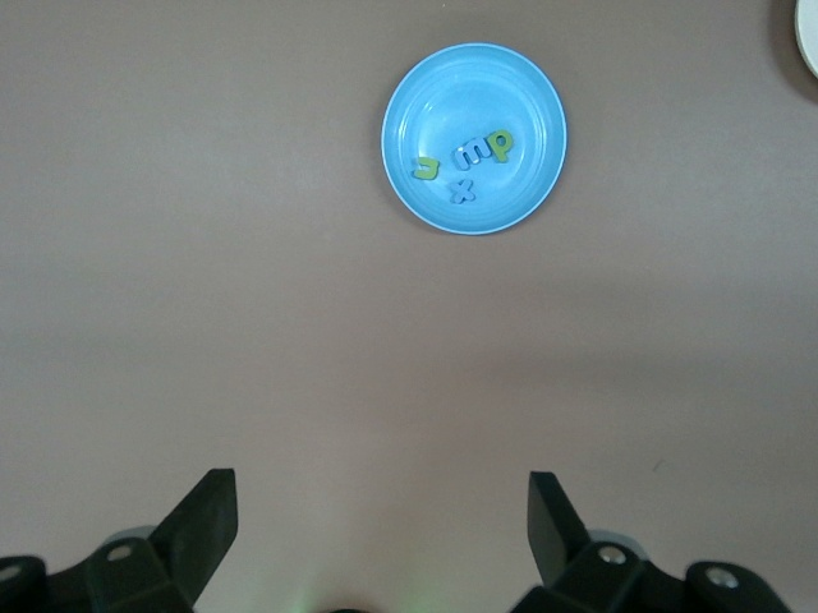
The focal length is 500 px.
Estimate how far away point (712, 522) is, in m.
0.634
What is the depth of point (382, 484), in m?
0.644
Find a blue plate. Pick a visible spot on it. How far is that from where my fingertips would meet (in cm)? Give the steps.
Where the fingertips would meet: pixel (382, 499), depth ≈ 16.4 cm
Blue plate: pixel (476, 134), depth ≈ 55.1 cm
Ahead = object depth - fingertip depth = 55.1 - 16.4 = 38.7 cm
Right of the fingertips ≈ 8.1 cm
Down from the fingertips ≈ -26.0 cm
Straight-line distance = √(ahead² + right² + down²) = √(38.7² + 8.1² + (-26.0)²) = 47.3 cm
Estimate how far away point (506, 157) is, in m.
0.553
